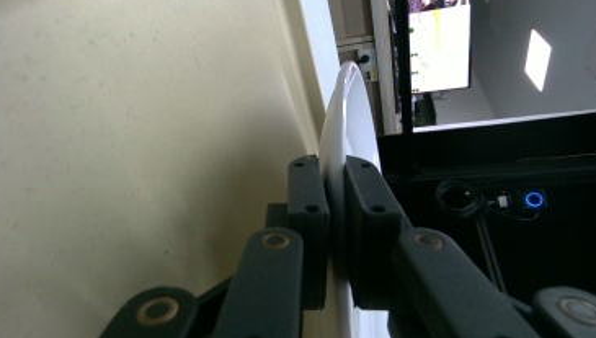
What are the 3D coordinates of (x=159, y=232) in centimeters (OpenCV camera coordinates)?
(-3.8, 1.7, 9.8)

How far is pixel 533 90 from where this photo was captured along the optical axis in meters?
3.517

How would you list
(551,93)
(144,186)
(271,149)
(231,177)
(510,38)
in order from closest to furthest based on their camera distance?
1. (144,186)
2. (231,177)
3. (271,149)
4. (551,93)
5. (510,38)

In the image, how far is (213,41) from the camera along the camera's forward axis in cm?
13.4

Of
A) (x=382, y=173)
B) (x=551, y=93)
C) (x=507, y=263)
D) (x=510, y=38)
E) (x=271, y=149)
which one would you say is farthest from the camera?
(x=510, y=38)

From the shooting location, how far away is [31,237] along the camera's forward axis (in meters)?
0.063

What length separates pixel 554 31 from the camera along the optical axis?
3158 mm

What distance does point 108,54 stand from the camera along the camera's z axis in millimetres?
83

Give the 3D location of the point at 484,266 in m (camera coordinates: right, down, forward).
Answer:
(0.636, 0.335, 1.208)

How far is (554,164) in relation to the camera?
51.47 inches

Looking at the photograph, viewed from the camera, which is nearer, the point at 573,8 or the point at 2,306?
the point at 2,306

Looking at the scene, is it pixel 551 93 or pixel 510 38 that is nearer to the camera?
pixel 551 93

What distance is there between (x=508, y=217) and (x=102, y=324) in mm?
1501

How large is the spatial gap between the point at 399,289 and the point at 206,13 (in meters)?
0.114

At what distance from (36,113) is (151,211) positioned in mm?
38

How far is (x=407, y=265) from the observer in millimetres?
64

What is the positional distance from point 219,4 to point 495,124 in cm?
141.1

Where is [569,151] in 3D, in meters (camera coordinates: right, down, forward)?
(1.007, -0.067, 1.299)

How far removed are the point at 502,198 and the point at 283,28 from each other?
1366mm

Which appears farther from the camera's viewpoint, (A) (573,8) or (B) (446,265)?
(A) (573,8)

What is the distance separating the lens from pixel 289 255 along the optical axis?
64mm

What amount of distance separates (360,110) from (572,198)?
145.5cm

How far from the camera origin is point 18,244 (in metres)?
0.061
